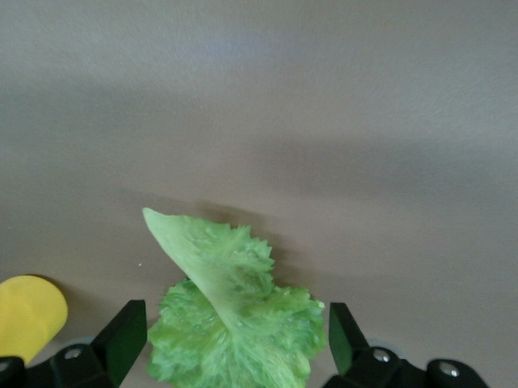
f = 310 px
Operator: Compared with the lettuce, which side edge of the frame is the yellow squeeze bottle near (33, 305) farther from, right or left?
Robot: right
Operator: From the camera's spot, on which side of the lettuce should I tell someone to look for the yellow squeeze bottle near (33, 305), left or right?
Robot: left
